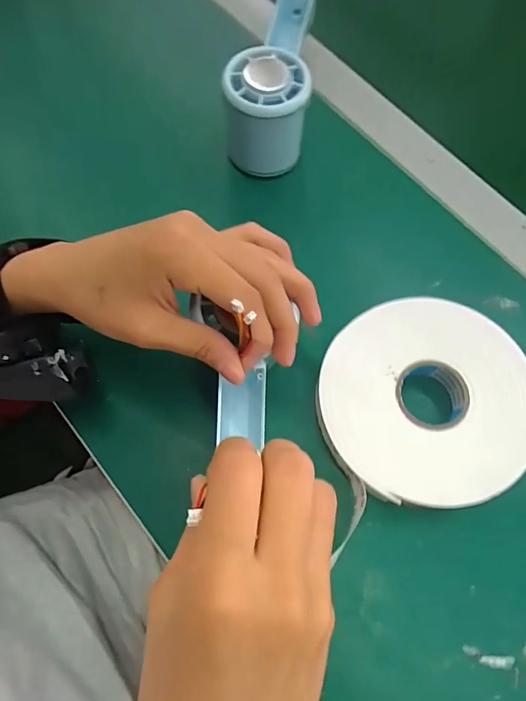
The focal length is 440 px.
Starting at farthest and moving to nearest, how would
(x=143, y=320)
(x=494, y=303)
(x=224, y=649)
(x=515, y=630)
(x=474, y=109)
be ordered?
(x=474, y=109), (x=494, y=303), (x=515, y=630), (x=143, y=320), (x=224, y=649)

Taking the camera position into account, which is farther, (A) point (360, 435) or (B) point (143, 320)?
(A) point (360, 435)

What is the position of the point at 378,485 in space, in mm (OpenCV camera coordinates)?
(64, 77, 240)

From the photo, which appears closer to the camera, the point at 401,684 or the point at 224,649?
the point at 224,649

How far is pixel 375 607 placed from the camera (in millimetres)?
228

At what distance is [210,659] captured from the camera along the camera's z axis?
0.109 m

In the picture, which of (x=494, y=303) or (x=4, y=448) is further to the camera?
(x=4, y=448)

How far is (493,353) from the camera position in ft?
0.877

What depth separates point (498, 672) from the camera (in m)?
0.221

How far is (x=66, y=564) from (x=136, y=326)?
10.16 inches

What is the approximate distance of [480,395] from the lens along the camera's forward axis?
26.0 centimetres

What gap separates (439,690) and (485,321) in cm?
20.8

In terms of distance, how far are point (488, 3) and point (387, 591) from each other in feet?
3.387

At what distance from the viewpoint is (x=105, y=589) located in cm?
35.2

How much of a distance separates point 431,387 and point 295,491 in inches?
6.72

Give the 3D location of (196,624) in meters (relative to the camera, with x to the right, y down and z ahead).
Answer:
(-0.018, 0.073, 0.112)

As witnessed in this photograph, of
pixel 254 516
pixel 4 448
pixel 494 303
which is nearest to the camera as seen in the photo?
pixel 254 516

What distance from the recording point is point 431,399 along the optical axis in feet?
0.912

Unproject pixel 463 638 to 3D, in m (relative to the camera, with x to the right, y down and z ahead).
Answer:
(0.108, 0.157, 0.226)

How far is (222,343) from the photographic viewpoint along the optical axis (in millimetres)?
212

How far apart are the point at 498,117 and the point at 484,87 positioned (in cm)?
8.3

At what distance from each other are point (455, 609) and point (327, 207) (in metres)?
0.364

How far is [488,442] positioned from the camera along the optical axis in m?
0.249
